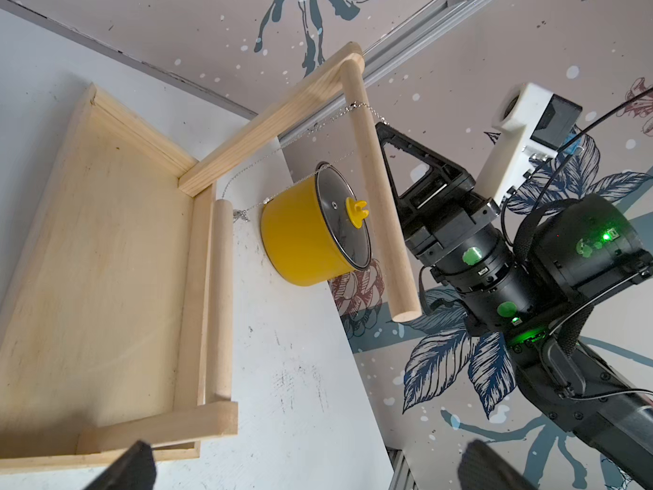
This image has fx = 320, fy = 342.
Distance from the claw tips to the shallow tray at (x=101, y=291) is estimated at 26 cm.
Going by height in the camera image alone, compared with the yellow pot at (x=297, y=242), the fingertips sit lower.
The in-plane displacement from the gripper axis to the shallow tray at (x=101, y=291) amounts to 18 cm to the left and 5 cm down.
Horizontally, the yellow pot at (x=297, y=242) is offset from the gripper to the left.
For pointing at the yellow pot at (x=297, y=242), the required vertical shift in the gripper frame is down.
